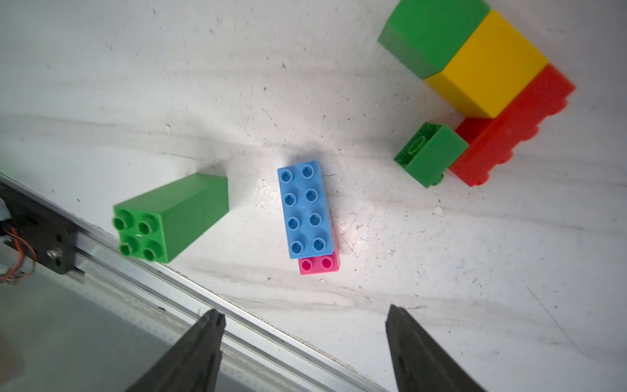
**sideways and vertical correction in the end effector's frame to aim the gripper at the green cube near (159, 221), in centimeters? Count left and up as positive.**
[+8.3, +2.0]

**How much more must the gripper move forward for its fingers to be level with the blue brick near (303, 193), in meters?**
0.079

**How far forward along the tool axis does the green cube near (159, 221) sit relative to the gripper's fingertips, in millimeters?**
42

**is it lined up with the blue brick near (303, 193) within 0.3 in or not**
no

